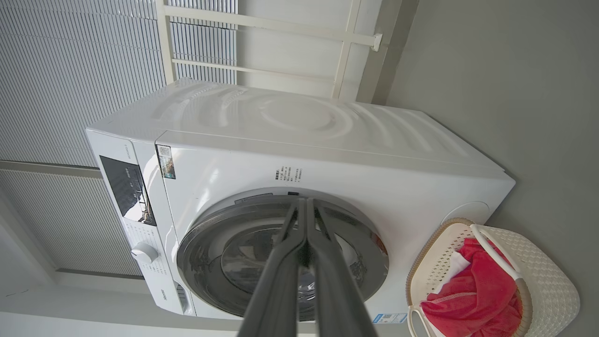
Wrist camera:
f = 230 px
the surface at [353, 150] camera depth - 43.9 cm
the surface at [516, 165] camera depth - 45.4 cm
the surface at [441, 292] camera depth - 43.9 cm
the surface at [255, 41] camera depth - 111.1 cm
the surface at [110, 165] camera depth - 43.2 cm
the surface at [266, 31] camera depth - 108.9 cm
